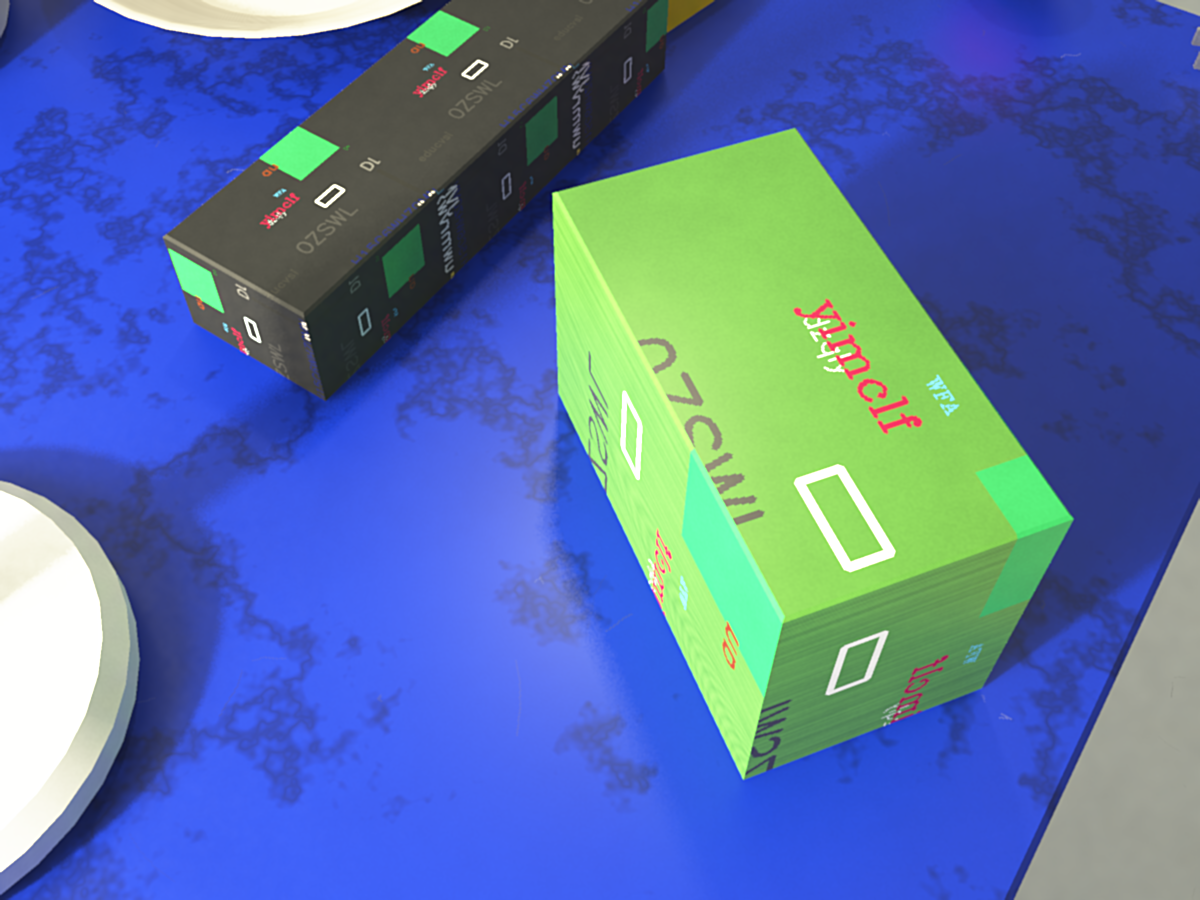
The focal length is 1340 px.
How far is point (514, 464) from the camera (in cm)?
36.0
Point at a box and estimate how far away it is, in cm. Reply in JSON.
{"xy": [407, 177], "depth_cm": 37.2}
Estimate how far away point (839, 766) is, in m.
0.31
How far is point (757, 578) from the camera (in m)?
0.25
